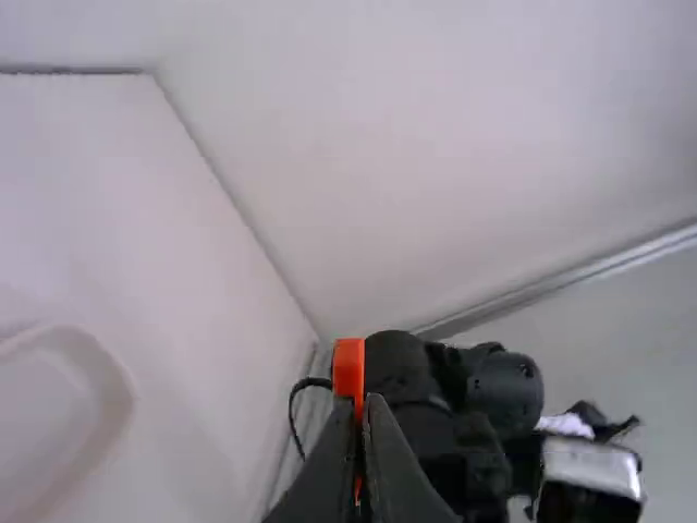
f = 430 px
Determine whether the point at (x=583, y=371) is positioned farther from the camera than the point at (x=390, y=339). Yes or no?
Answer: Yes.
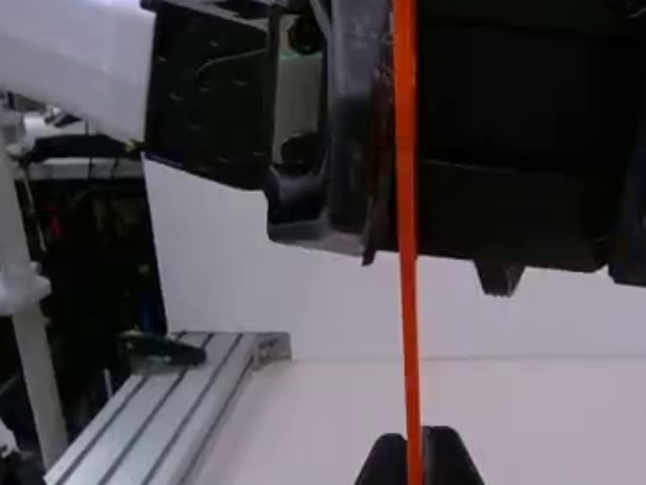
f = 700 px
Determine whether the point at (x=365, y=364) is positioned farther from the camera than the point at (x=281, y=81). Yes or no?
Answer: Yes.
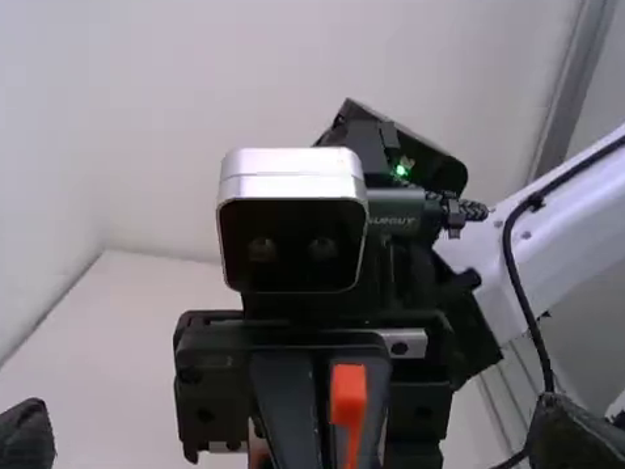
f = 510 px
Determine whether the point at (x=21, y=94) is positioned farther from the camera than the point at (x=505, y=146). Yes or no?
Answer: No.
